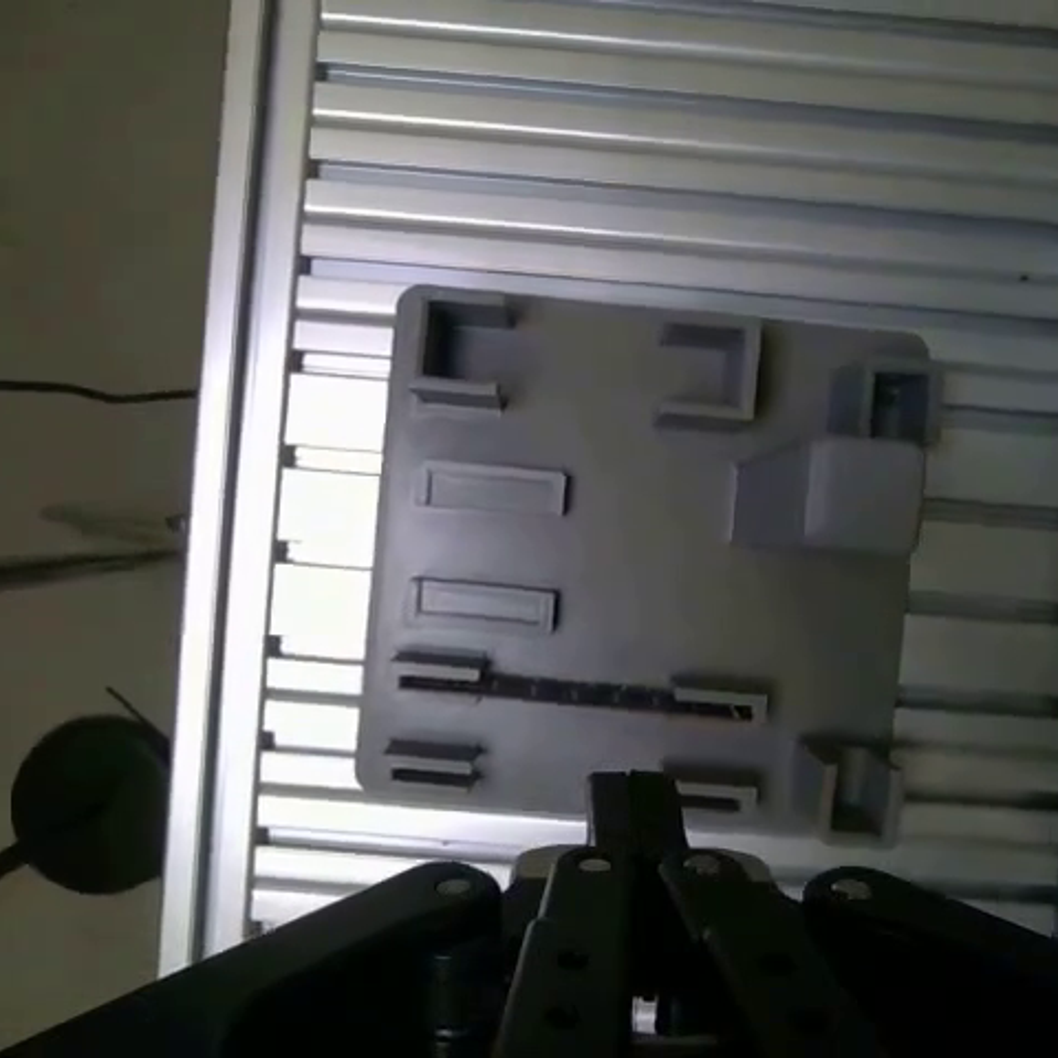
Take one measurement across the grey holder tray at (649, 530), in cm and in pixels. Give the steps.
Actual span ≈ 21.5 cm
Opposite edges: (377, 539), (906, 590)
Span in pixels = √((906 - 377)² + (590 - 539)²) = 531 px
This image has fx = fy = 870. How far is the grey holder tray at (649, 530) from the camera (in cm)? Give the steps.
Depth = focal length · actual span / span in pixels = 870 · 21.5 / 531 = 35.2 cm
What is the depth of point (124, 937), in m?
1.170
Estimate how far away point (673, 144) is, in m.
0.356
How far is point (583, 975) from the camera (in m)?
0.088
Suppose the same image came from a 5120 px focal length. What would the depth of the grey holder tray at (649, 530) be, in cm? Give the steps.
Depth = focal length · actual span / span in pixels = 5120 · 21.5 / 531 = 207.3 cm
